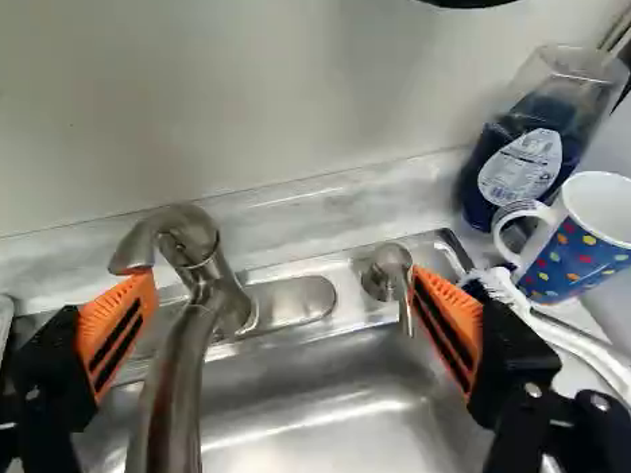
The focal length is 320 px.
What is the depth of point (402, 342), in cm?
39.4
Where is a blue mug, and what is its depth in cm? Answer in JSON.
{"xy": [607, 221], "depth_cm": 27.7}
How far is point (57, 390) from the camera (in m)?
0.11
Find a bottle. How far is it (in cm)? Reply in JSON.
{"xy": [565, 89], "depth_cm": 26.0}
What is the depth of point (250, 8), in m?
0.24
